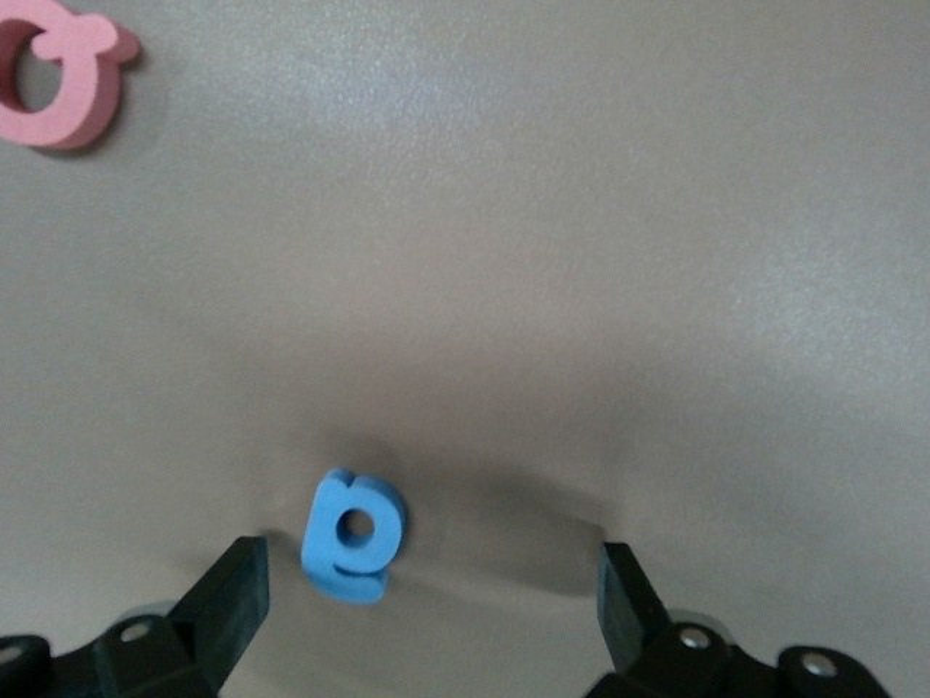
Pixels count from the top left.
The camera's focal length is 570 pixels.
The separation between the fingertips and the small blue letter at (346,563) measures 31 mm.
